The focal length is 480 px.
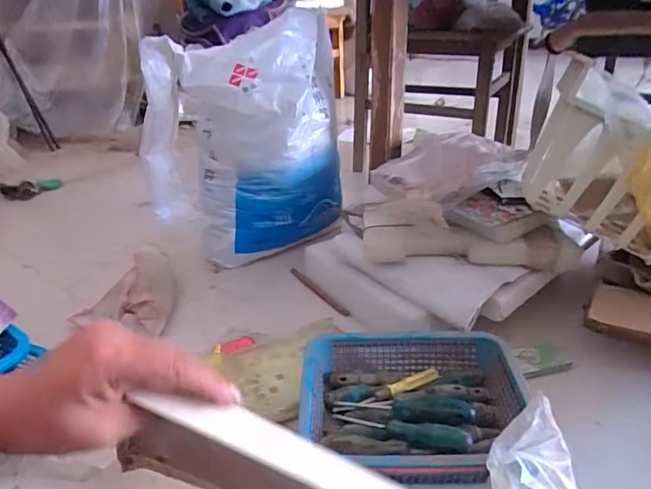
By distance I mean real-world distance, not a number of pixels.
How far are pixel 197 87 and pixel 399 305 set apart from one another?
1.627 feet

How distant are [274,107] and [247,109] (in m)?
0.048

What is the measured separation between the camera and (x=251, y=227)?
3.225 ft

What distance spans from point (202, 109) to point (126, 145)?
107.6 centimetres

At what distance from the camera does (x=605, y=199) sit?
28.05 inches

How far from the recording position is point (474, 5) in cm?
161.9

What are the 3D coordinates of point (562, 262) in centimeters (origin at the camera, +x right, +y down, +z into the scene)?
(40.1, 3.0, 80.7)

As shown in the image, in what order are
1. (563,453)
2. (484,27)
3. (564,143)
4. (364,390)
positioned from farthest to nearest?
(484,27), (564,143), (364,390), (563,453)

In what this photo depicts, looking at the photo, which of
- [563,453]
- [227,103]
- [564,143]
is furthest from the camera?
[227,103]

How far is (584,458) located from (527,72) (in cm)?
130.2

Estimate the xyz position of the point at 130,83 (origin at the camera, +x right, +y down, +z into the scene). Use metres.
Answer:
(-0.732, -0.604, 1.809)

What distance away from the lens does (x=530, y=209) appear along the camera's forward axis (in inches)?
31.65

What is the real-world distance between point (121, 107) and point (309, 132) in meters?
1.298

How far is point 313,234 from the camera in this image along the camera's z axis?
1.055 meters

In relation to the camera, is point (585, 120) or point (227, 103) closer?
point (585, 120)

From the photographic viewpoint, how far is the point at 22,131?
180.1 cm

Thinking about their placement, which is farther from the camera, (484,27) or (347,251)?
(484,27)

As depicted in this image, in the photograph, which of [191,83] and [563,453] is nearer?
[563,453]

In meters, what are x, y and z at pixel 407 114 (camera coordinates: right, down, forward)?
(0.269, -0.424, 1.559)

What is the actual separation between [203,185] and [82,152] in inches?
46.45

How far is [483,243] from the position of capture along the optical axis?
793 mm

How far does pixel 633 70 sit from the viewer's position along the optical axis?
1.644 metres

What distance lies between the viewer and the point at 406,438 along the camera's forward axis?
561 mm
